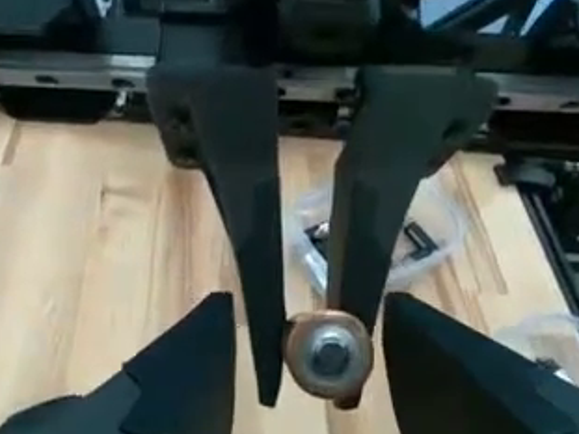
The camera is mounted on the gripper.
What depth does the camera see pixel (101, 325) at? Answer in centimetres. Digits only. 45.6
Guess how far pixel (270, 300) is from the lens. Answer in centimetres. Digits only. 15.8
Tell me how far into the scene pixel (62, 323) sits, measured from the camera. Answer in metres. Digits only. 0.450
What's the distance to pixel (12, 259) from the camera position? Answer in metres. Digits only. 0.478
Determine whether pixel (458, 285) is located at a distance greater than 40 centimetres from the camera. yes
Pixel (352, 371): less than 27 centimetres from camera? yes
